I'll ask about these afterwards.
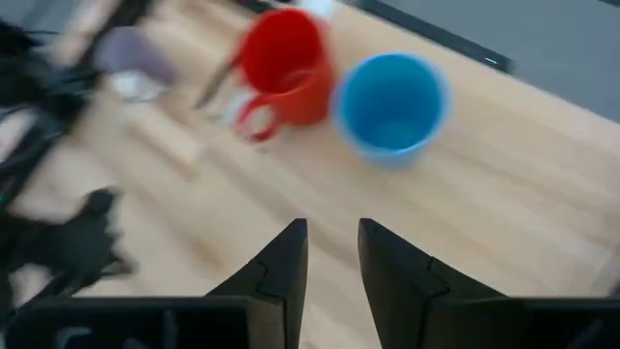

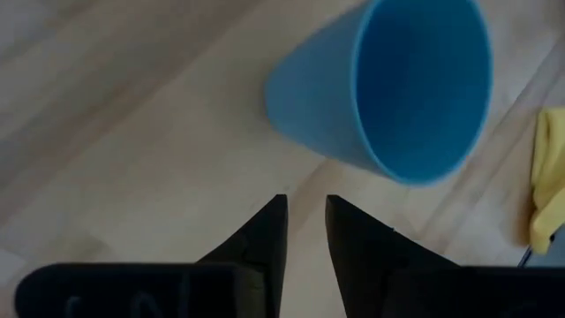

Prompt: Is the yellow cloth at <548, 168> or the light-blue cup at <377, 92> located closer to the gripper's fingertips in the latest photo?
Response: the light-blue cup

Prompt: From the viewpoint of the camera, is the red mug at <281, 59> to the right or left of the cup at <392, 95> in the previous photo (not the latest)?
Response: left

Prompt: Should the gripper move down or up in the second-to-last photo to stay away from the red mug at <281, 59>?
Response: down

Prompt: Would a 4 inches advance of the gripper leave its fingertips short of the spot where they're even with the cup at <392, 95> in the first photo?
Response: yes

